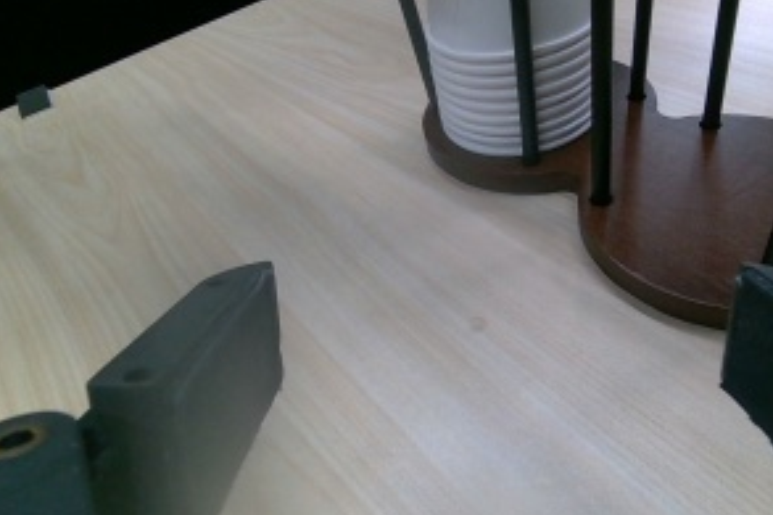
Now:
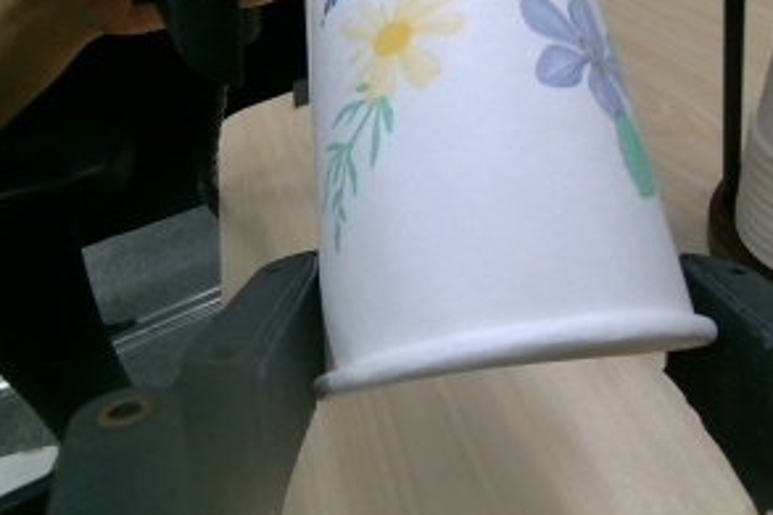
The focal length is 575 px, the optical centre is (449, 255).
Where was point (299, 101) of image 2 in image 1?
[25, 112]
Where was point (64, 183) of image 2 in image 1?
out of view
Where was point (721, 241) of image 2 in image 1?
[431, 141]
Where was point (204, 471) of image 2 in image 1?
on the gripper
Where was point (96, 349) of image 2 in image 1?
out of view
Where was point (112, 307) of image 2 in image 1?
out of view
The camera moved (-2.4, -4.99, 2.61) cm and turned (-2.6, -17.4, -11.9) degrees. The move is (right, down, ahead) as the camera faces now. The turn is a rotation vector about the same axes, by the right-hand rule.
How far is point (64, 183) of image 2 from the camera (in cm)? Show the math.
In image 1: out of view, so can't triangulate
Estimated depth ≈ 29.8 cm
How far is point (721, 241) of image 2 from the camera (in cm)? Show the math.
In image 1: (431, 141)
Lens distortion: small
Without the rotation = (431, 141) rotated by (2.6, 17.4, 11.9) degrees = (638, 125)
Shift in y = 125 − 241 = -116 px
Pixels from centre = 125 − 255 = -130 px
Depth = (focal length × move down − pixels from centre × move ahead) ÷ shift = (575 × (-4.99) − (-130) × 2.61) ÷ (-116) = (-2869.25 − (-339.3)) ÷ (-116) = -2529.95 ÷ (-116) = 21.8 cm
